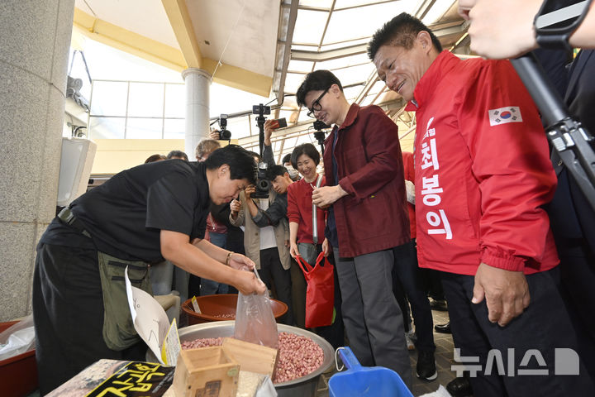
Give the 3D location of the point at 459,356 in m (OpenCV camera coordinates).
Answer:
(0.53, 0.52, 1.03)

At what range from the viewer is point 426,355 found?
5.73ft

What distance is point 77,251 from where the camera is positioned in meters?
1.11

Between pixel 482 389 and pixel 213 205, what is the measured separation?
199 centimetres

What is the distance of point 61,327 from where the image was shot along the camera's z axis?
3.47ft

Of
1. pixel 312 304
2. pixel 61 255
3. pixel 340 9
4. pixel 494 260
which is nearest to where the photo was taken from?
pixel 494 260

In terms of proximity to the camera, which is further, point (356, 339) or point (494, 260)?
point (356, 339)

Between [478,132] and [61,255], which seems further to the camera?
[61,255]

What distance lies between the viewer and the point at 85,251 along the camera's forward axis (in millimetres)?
1118

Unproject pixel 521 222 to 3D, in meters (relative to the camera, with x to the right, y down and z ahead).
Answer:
(0.48, 0.05, 0.66)

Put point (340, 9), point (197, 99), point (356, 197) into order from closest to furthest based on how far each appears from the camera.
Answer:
point (356, 197) < point (340, 9) < point (197, 99)

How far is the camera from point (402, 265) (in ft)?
5.63

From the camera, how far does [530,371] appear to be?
0.69 metres

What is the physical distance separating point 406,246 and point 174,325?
119 cm

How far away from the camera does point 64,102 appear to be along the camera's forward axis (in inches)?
70.5

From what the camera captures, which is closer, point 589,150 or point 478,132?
point 589,150

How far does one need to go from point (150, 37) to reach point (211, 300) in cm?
531

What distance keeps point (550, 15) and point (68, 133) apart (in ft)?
37.4

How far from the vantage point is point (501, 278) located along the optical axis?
2.21 ft

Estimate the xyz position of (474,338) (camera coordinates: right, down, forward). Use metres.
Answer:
(0.55, 0.43, 0.97)

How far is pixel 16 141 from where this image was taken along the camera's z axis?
4.78ft

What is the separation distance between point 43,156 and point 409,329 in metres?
2.59

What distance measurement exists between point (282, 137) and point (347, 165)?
6829 mm
